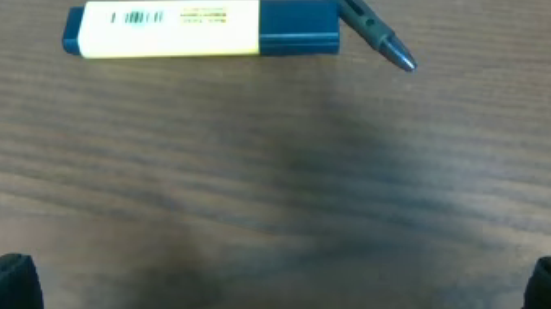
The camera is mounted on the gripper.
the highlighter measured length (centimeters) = 11.3
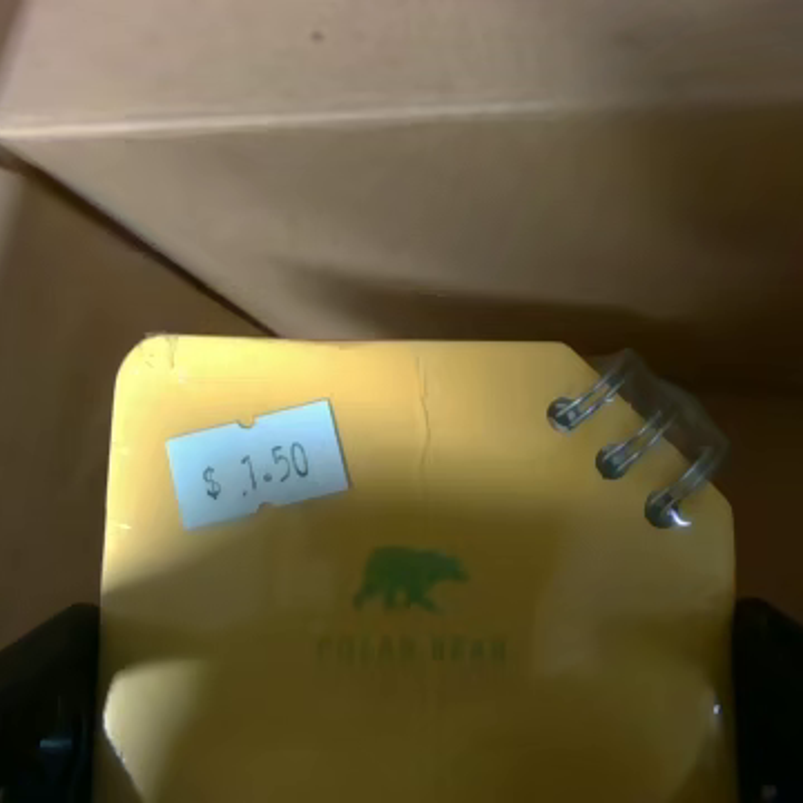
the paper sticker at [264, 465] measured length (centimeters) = 1.9
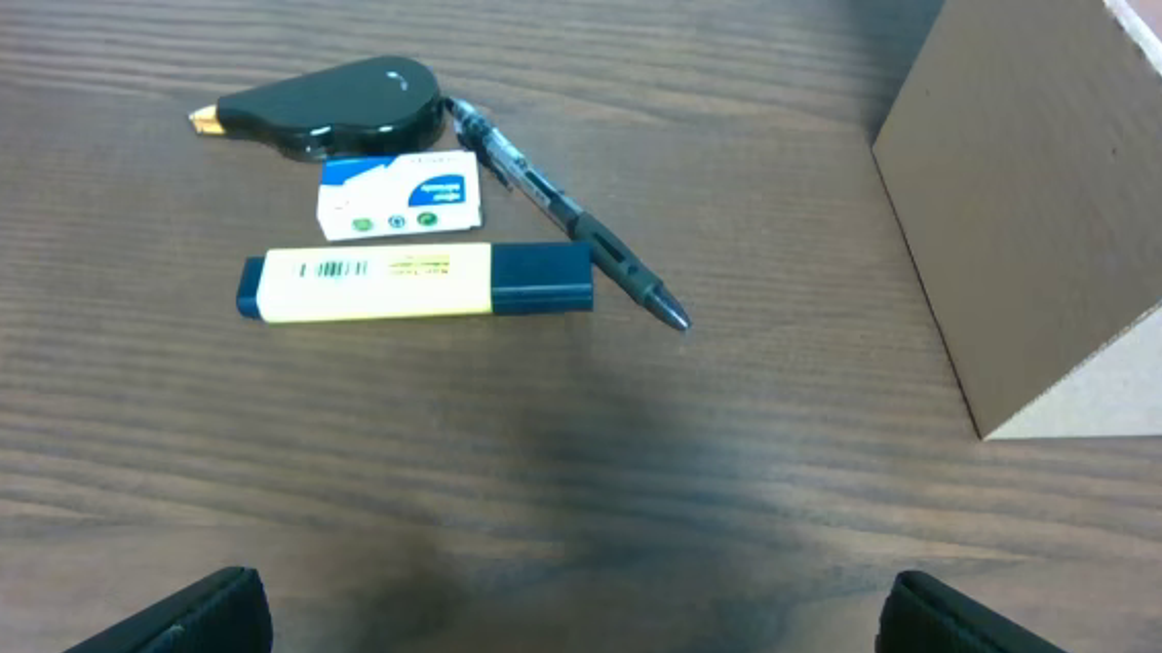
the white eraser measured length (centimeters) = 5.5
